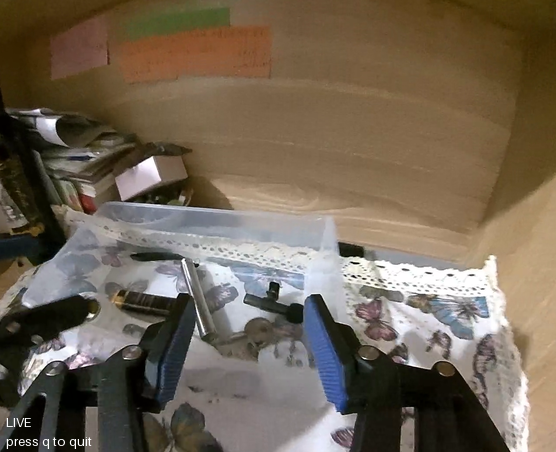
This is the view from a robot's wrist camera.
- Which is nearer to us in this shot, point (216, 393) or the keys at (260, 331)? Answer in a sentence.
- Measured from the camera, the closer of point (216, 393) and the keys at (260, 331) is point (216, 393).
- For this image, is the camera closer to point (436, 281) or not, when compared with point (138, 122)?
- yep
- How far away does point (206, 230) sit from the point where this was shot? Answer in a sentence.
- The estimated depth of point (206, 230) from the camera is 11.4 inches.
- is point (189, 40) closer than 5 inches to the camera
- nope
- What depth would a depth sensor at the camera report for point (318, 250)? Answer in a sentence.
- Point (318, 250) appears at a camera distance of 11.6 inches.
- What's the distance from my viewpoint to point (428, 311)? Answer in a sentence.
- From the viewpoint of this photo, point (428, 311) is 10.1 inches away.
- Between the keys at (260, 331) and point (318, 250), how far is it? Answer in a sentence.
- In the real scene, point (318, 250) and the keys at (260, 331) are separated by 4.3 inches, point to point.
